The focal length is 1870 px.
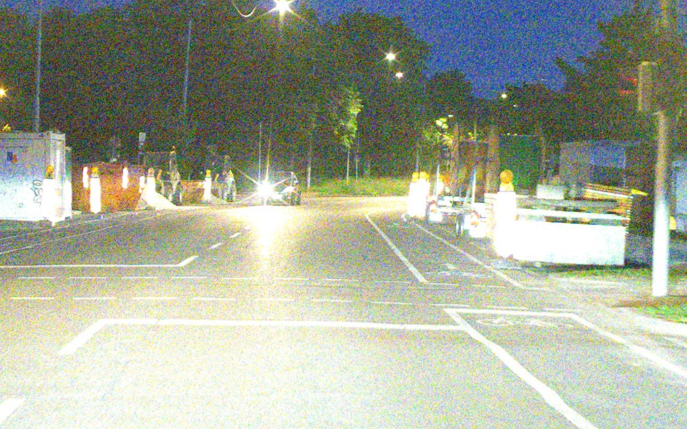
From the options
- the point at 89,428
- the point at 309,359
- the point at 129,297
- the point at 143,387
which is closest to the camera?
the point at 89,428

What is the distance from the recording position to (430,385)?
42.2ft

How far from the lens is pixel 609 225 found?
32.9 meters

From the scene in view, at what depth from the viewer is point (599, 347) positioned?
16.0 meters

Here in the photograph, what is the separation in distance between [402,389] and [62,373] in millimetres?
2421

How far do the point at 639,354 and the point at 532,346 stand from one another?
0.89m

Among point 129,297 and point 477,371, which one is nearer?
point 477,371

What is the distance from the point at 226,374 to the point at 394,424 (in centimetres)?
249

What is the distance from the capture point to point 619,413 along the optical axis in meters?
11.7

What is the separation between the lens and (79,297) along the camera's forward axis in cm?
2018

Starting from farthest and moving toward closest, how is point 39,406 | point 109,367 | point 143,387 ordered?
point 109,367
point 143,387
point 39,406

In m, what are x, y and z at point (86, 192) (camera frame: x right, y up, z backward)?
(-8.08, 0.68, -58.81)

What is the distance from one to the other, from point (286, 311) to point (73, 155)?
1421 inches

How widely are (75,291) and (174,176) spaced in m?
51.7

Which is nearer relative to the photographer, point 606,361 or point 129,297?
point 606,361

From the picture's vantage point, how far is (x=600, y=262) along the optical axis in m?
29.0

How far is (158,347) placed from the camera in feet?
48.9

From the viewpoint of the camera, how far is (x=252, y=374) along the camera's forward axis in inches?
524

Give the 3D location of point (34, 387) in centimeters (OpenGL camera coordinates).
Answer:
(-202, -112, -1225)

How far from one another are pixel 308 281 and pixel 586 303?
3.78m

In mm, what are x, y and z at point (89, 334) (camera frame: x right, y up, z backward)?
(-2146, -1005, -15824)

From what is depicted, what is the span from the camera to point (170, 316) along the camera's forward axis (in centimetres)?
1787
